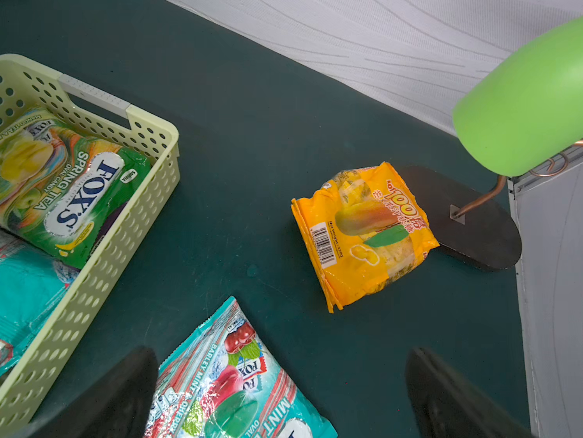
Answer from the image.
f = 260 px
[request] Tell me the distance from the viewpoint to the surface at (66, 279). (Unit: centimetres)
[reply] The camera is 25.7 cm from the surface at (66, 279).
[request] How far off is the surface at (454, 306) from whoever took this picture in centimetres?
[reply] I'd estimate 39.2 cm.
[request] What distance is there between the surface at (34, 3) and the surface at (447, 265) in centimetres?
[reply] Around 78.5 cm, point to point.
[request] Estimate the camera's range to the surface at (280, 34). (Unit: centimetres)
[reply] Close to 49.1 cm.
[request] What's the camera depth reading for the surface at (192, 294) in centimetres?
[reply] 30.3 cm or so.
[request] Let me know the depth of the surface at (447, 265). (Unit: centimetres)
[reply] It's about 41.8 cm away.
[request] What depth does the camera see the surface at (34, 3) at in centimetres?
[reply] The camera is 41.3 cm from the surface at (34, 3).
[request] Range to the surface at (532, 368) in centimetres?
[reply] I'd say 41.2 cm.
